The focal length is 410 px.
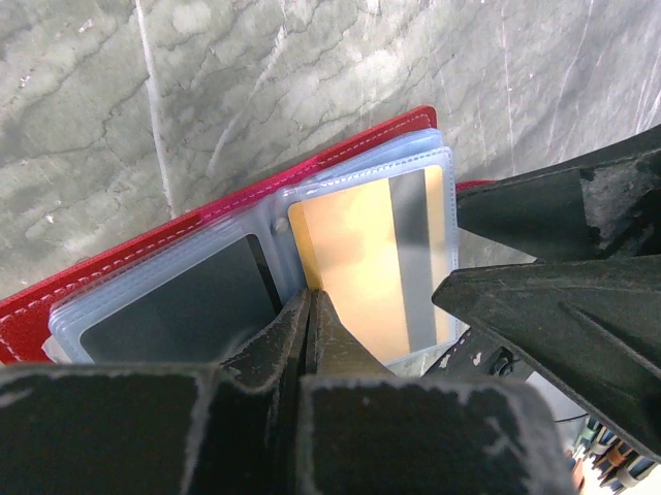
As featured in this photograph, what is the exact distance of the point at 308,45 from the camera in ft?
0.400

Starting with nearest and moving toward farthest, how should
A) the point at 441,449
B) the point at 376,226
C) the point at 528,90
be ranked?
the point at 441,449, the point at 376,226, the point at 528,90

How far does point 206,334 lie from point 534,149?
0.663ft

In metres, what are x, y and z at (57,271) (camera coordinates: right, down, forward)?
(-0.069, 0.005, 0.101)

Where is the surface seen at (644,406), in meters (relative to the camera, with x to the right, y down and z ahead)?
(0.094, 0.047, 0.119)

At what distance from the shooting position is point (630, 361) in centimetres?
11.5

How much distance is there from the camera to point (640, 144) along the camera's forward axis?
0.138 m

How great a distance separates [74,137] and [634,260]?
14.2 centimetres

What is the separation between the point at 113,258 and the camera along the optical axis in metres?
0.106

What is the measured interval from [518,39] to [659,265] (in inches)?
5.16

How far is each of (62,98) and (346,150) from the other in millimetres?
84

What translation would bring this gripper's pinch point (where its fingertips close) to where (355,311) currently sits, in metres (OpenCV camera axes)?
(0.009, 0.005, 0.010)

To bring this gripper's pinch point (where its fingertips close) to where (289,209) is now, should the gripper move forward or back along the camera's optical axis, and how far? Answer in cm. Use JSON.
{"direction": "back", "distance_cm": 1.9}

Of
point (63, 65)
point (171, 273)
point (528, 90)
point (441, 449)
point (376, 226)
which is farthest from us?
point (528, 90)

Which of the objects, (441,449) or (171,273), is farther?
(171,273)

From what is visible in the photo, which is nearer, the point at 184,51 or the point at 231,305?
the point at 184,51

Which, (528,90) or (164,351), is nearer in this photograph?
(164,351)

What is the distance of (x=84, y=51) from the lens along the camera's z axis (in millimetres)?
89

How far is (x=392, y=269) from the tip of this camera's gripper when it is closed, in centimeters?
2.6

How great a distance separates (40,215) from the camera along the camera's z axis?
0.095m

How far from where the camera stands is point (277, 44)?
0.380 ft

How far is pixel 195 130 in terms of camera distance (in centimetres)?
11.0

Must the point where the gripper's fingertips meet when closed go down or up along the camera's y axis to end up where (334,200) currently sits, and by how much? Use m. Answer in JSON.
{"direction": "up", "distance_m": 0.035}

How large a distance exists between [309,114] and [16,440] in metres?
0.117

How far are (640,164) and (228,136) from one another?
0.135m

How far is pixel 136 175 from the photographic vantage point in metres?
0.105

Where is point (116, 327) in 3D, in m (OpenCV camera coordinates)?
(-0.055, 0.020, 0.103)
